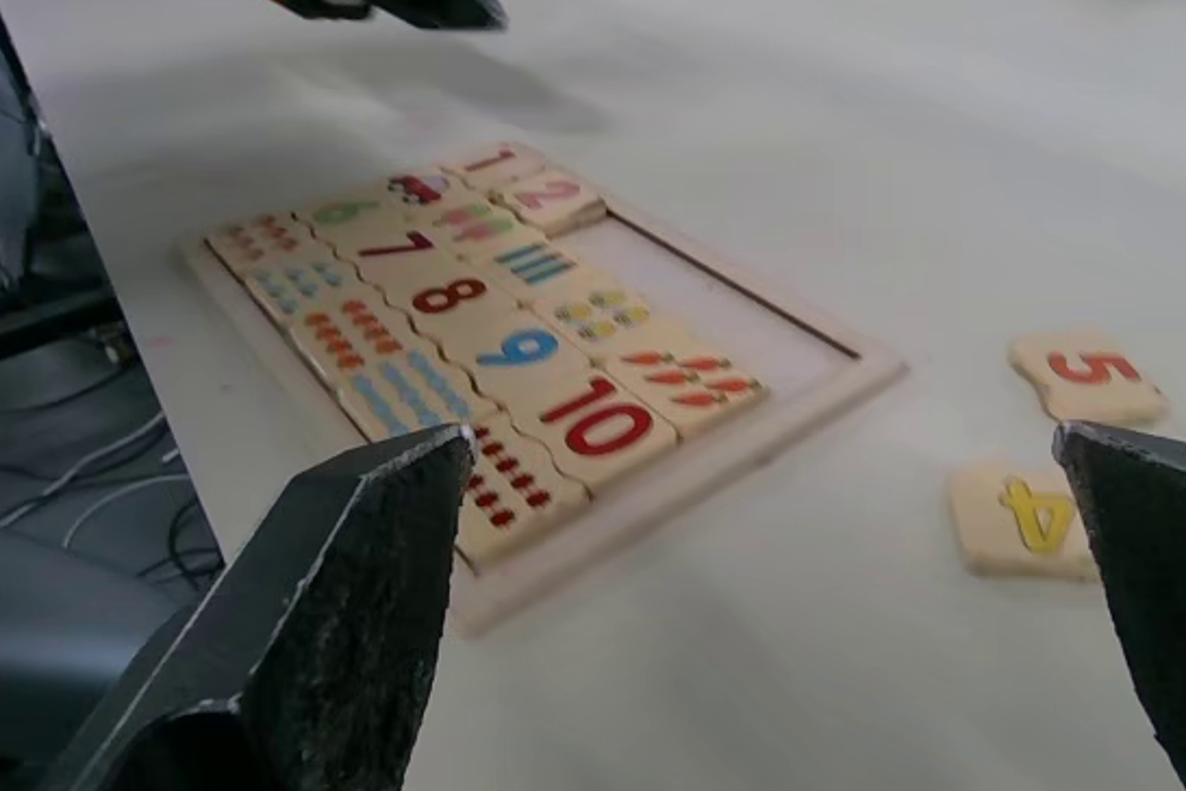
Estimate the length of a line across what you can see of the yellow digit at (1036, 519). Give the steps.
True size ≈ 1.2 cm
Edges: (1011, 510), (1068, 531)
Apparent size = √((1068 − 1011)² + (531 − 510)²) = 61 px
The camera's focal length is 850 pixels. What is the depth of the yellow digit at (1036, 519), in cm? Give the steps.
Distance from the camera = focal length × true size / apparent size = 850 × 1.2 / 61 = 16.7 cm
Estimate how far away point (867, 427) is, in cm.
20.3
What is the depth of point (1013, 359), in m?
0.223
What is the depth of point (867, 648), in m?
0.154
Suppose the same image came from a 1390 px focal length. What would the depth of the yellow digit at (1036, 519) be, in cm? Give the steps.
Distance from the camera = focal length × true size / apparent size = 1390 × 1.2 / 61 = 27.3 cm
